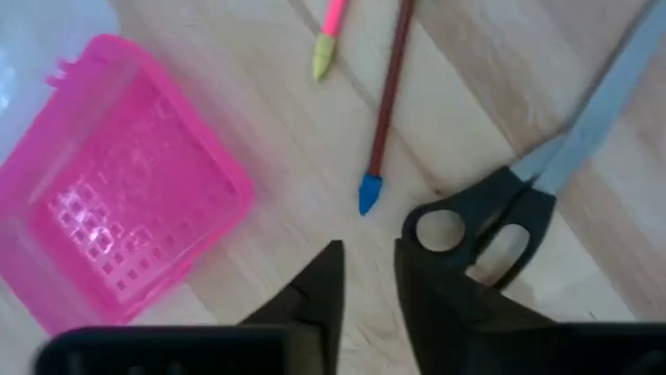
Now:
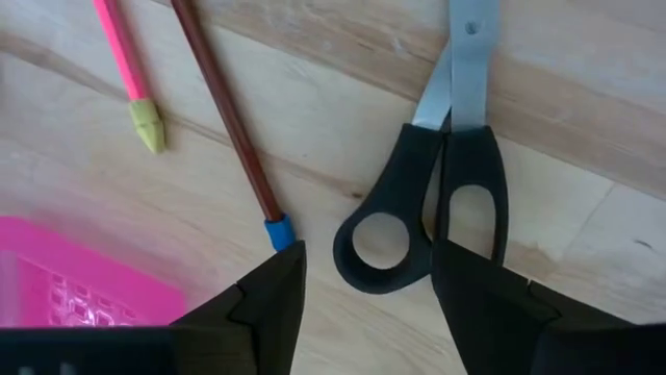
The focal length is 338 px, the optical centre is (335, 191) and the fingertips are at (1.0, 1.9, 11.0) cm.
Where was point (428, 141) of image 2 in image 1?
[512, 185]
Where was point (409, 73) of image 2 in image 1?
[525, 135]
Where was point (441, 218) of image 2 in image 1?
[486, 239]
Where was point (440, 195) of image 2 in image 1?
[495, 223]
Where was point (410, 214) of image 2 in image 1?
[473, 223]
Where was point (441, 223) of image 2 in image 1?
[484, 242]
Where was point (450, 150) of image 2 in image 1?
[522, 199]
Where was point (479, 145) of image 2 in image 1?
[542, 205]
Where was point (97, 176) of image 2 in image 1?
[245, 65]
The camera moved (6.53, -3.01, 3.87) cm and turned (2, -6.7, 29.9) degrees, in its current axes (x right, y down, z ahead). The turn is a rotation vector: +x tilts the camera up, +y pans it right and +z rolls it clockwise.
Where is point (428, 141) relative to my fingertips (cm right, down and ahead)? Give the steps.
In image 1: (512, 185)
Lens distortion: small
Corrected for the turn = (512, 185) rotated by (-2, 6.7, -29.9) degrees = (537, 93)
Shift in x = 537 − 428 = 109 px
Pixels from centre = 537 − 335 = 202 px
Depth = (focal length × move right − pixels from centre × move ahead) ÷ shift = (338 × 6.53 − 202 × 3.87) ÷ 109 = (2207.14 − 781.74) ÷ 109 = 1425.4 ÷ 109 = 13.1 cm
Right of the camera = (x − centre x) × depth ÷ focal length = (428 − 335) × 13.1 ÷ 338 = 3.6 cm
Down from the camera = (y − centre y) × depth ÷ focal length = (141 − 191) × 13.1 ÷ 338 = -1.9 cm
From the fingertips = (right, down, depth) − fingertips = (3.6, -1.9, 13.1) − (1.0, 1.9, 11.0) = (2.6, -3.8, 2.1) cm
Would the fingertips close on that exact spot? no
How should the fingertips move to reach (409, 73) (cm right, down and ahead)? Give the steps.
In image 1: (525, 135)
Lens distortion: small
Corrected for the turn = (525, 135) rotated by (-2, 6.7, -29.9) degrees = (522, 41)
Shift in x = 522 − 409 = 113 px
Pixels from centre = 522 − 335 = 187 px
Depth = (focal length × move right − pixels from centre × move ahead) ÷ shift = (338 × 6.53 − 187 × 3.87) ÷ 113 = (2207.14 − 723.69) ÷ 113 = 1483.45 ÷ 113 = 13.1 cm
Right of the camera = (x − centre x) × depth ÷ focal length = (409 − 335) × 13.1 ÷ 338 = 2.9 cm
Down from the camera = (y − centre y) × depth ÷ focal length = (73 − 191) × 13.1 ÷ 338 = -4.6 cm
From the fingertips = (right, down, depth) − fingertips = (2.9, -4.6, 13.1) − (1.0, 1.9, 11.0) = (1.9, -6.5, 2.1) cm
Would the fingertips close on that exact spot? no
